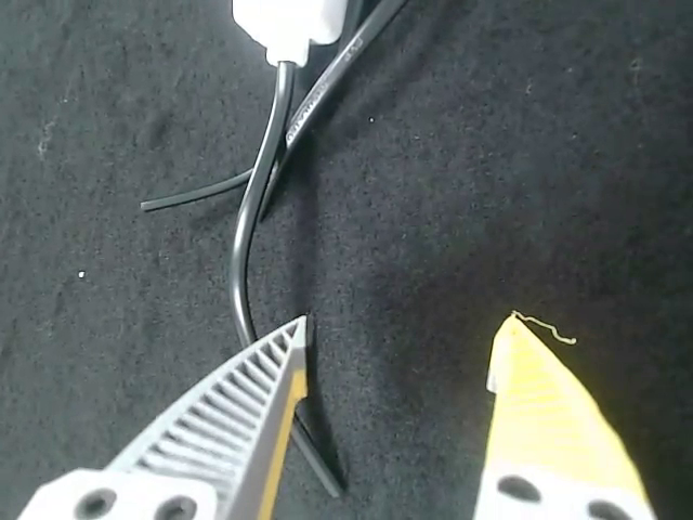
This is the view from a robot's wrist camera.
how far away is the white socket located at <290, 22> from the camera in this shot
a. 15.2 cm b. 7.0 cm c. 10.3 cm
a. 15.2 cm
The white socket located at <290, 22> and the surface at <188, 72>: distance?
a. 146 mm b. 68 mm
b. 68 mm
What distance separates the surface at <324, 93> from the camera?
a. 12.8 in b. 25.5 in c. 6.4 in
c. 6.4 in
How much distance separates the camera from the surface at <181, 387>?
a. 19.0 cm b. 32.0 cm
a. 19.0 cm
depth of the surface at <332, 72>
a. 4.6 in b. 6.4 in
b. 6.4 in
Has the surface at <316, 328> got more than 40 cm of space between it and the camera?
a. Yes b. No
b. No
